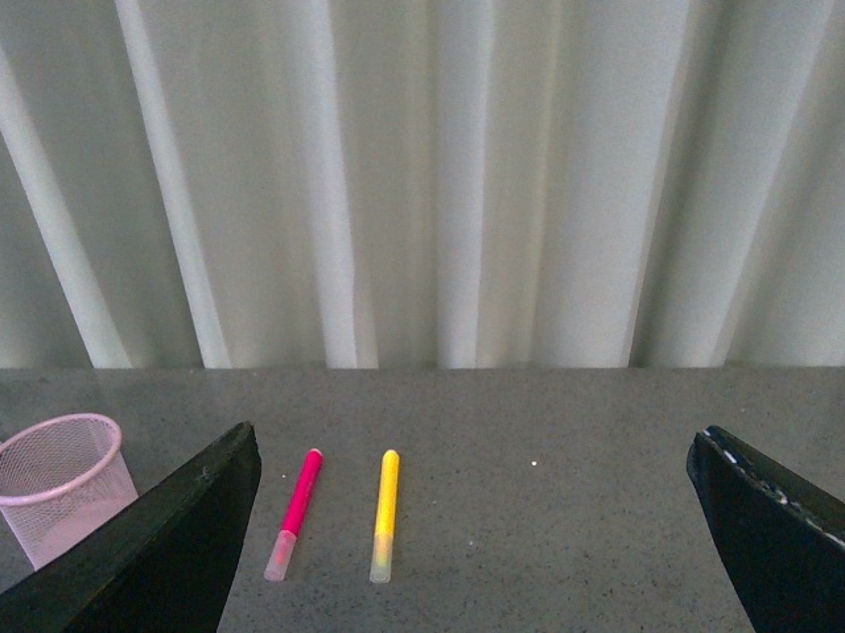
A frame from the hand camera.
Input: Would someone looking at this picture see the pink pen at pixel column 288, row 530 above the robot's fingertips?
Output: No.
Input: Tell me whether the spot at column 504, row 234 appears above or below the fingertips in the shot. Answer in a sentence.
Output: The spot at column 504, row 234 appears above the fingertips in the shot.
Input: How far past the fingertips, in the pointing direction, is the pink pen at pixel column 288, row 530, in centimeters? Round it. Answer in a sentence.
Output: For the fingertips to be even with the pink pen at pixel column 288, row 530, the arm must advance 21 centimeters.
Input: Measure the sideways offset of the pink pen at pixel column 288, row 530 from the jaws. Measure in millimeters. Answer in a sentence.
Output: In the left-right direction, the pink pen at pixel column 288, row 530 is displaced from the claw by 118 millimeters to the left.
